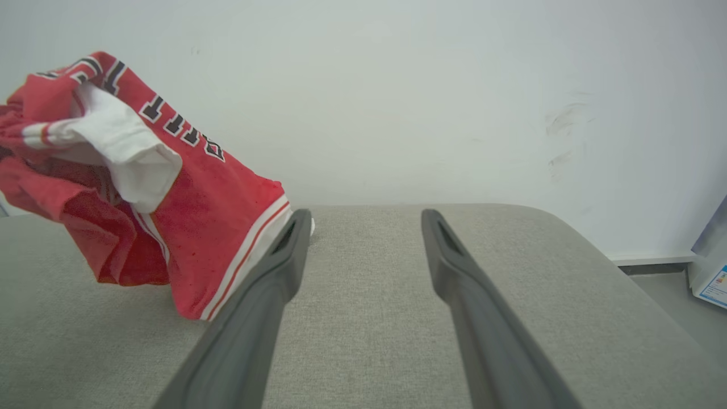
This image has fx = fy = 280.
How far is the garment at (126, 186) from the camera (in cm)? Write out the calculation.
Actual size ≈ 12.2 cm
Endpoints: (79, 248), (181, 116)
Size in the image = √((181 − 79)² + (248 − 116)²) = 167 px
Distance = focal length × actual size / size in the image = 280 × 12.2 / 167 = 20.5 cm
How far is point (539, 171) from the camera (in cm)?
62.5
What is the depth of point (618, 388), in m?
0.215
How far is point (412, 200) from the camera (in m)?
0.655
